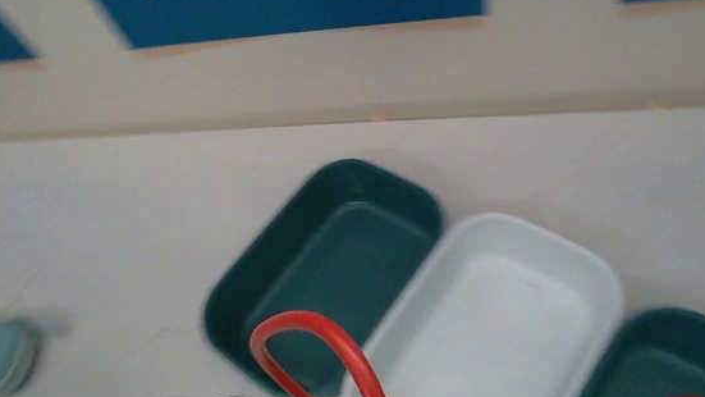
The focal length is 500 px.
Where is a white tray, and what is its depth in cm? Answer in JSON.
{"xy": [486, 333], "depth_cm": 48.6}
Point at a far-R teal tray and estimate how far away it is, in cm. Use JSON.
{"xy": [692, 327], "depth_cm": 40.5}
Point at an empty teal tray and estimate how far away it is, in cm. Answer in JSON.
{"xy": [328, 249], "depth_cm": 56.2}
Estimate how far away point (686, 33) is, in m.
0.503
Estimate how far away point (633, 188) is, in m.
0.531
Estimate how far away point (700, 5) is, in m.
0.476
